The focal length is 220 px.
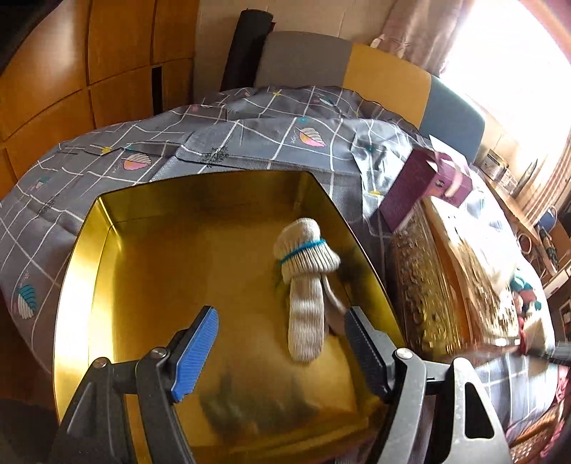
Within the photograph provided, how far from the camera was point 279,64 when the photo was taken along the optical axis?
703 millimetres

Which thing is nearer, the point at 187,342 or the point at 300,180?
the point at 187,342

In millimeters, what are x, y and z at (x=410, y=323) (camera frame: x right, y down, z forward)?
(115, 66, 162)

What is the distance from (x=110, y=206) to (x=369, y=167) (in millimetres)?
472

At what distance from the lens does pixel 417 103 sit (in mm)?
656

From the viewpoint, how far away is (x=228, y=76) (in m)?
0.802

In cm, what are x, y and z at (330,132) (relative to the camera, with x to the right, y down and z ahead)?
(12.0, -27.7, 46.0)

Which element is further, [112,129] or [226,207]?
[112,129]

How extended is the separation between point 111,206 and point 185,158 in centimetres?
17.3

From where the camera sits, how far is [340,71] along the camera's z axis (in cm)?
67.0

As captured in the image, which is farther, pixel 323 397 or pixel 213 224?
pixel 213 224

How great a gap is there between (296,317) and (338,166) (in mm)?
317

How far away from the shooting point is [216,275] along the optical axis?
0.213m

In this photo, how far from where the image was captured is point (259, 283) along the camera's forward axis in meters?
0.216

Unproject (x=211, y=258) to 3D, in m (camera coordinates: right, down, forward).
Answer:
(-0.073, 0.010, 0.225)

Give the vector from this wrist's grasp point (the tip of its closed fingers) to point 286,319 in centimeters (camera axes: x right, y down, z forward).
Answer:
(0.6, 3.0, 6.6)

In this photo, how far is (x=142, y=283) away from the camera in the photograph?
0.193m

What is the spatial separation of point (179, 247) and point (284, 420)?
7.98 inches

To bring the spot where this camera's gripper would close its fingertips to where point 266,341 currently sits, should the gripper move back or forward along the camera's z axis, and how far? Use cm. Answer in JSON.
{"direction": "forward", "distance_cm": 5.0}

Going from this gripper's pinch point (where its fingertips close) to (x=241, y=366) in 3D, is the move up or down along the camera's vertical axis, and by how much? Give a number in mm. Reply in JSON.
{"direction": "down", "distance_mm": 64}

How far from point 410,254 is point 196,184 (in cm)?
25.0

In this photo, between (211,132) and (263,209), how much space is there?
230mm

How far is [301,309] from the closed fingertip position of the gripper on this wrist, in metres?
0.055

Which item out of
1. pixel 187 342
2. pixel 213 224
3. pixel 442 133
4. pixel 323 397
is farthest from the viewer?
pixel 442 133

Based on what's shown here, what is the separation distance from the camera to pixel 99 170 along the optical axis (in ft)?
0.999

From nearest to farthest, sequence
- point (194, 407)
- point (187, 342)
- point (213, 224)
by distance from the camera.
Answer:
1. point (187, 342)
2. point (194, 407)
3. point (213, 224)

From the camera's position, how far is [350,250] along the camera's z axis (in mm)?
203
